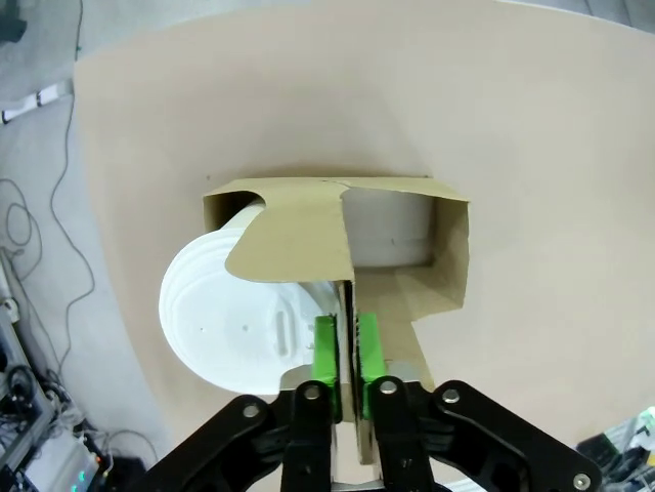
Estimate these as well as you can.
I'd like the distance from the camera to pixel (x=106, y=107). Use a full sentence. Along the camera's viewing axis, pixel (x=106, y=107) is 296 millimetres out.
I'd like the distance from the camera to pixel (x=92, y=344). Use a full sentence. Along the camera's viewing axis, pixel (x=92, y=344) is 1398 millimetres out.
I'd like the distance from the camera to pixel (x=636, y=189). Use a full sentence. Along the camera's viewing axis, pixel (x=636, y=189) is 325 millimetres out.
